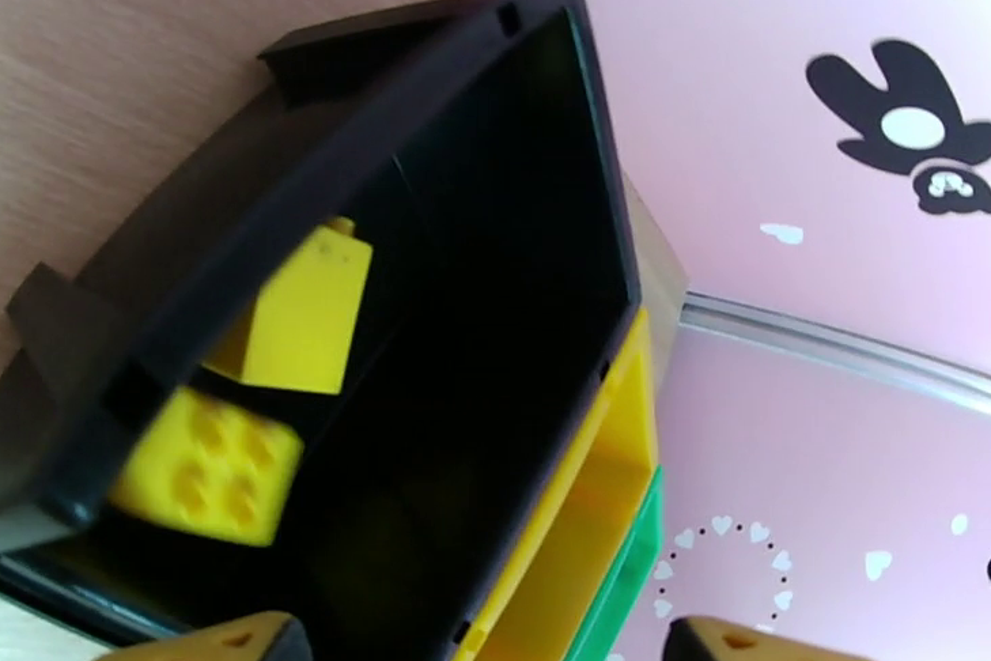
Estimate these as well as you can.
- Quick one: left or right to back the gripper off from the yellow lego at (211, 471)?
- right
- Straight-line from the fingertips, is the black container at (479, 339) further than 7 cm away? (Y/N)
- Y
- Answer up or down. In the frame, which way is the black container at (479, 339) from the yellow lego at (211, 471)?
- up
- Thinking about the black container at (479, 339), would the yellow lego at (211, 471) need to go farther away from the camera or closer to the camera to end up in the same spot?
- farther
